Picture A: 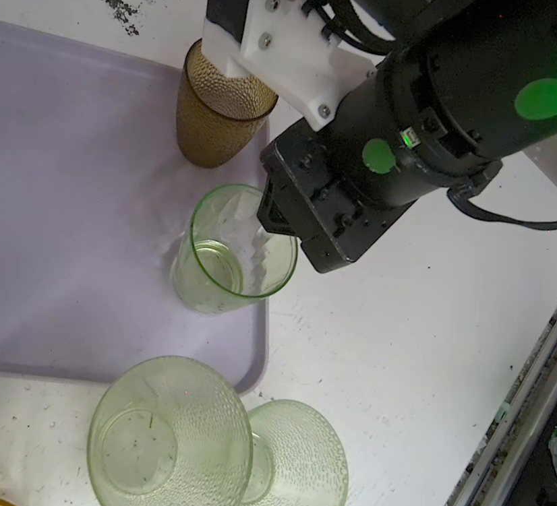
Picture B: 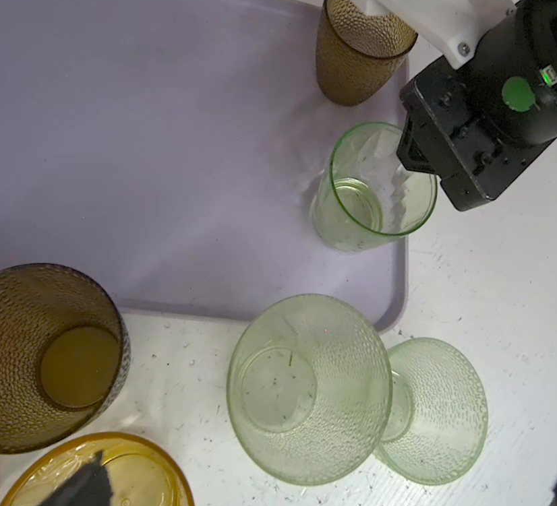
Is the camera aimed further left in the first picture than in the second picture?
no
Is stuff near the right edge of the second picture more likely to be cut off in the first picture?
no
